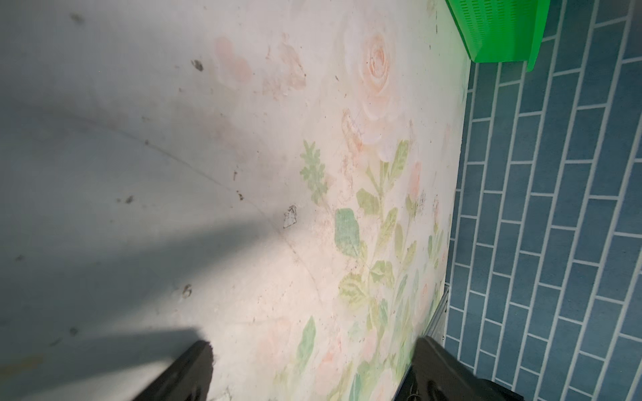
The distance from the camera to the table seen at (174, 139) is 7.8 cm.
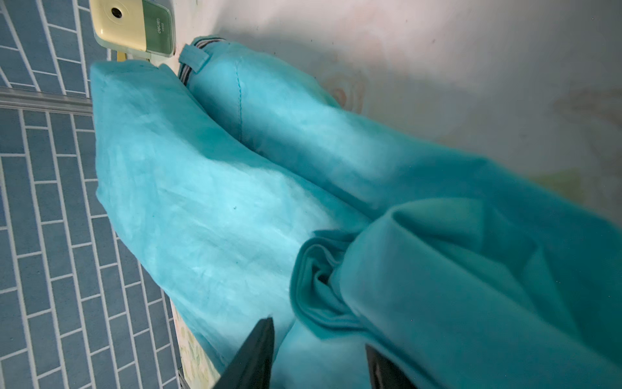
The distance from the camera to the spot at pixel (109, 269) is 57.5 cm.
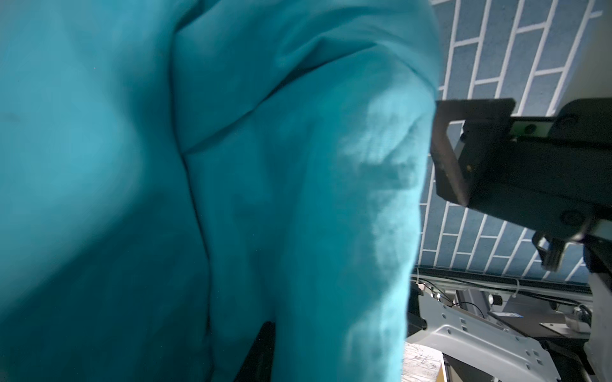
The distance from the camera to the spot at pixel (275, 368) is 6.7 cm.
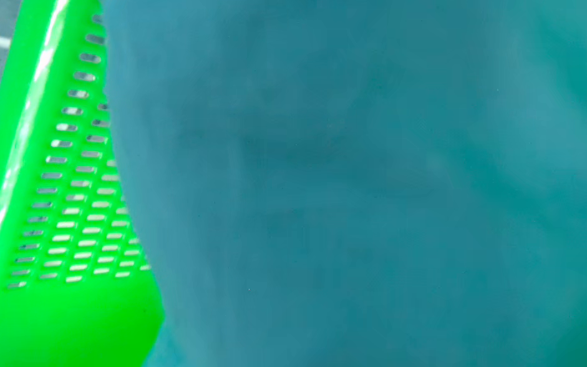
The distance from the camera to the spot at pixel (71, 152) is 17.8 cm.
